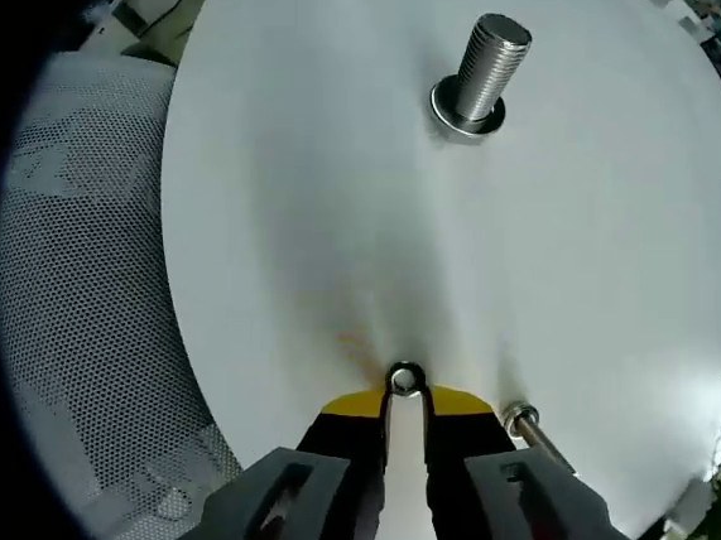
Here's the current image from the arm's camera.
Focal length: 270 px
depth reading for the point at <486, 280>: 4.6 inches.
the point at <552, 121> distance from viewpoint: 4.3 inches.
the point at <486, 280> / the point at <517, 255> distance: 0.8 inches.
